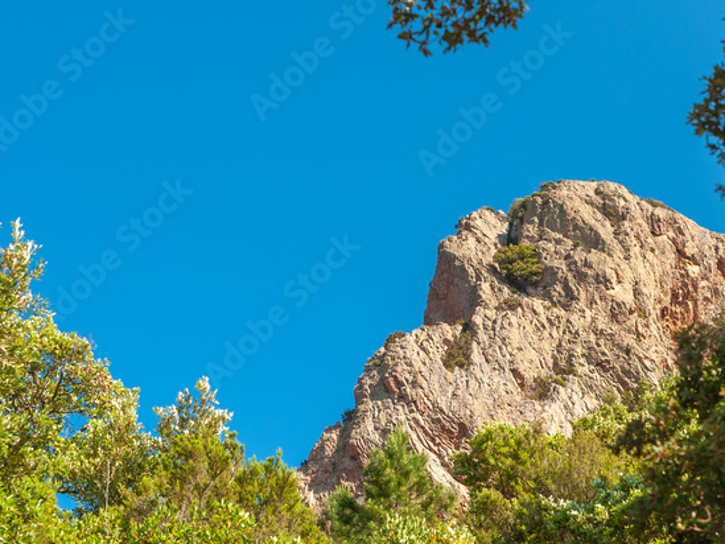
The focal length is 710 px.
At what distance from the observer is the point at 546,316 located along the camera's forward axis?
204 ft

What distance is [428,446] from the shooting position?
5116 centimetres

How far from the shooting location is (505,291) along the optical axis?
63.9 meters

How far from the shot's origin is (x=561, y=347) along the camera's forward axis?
60438 mm

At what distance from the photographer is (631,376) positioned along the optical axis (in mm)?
59006

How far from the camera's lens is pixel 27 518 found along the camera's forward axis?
9.89 m

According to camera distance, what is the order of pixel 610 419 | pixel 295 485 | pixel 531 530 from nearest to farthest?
pixel 531 530, pixel 295 485, pixel 610 419

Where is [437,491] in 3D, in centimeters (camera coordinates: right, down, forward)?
(330, 953, 3031)

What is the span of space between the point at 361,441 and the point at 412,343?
996 cm

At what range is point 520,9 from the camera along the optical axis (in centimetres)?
659

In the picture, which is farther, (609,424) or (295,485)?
(609,424)

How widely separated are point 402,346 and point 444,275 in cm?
1243

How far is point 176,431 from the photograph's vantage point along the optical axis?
28254 mm

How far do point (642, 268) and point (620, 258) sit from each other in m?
2.42

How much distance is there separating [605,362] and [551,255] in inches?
462

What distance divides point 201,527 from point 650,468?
342 inches

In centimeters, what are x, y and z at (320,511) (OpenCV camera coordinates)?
(-251, 1476, 4342)

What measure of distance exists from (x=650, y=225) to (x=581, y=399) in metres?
21.9

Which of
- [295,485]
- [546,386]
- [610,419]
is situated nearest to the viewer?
[295,485]

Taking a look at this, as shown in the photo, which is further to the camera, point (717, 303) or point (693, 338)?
point (717, 303)

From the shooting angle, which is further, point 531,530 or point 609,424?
point 609,424

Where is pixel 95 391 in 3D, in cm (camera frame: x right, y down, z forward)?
(-671, 306, 1842)

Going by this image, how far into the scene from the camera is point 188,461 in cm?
2547
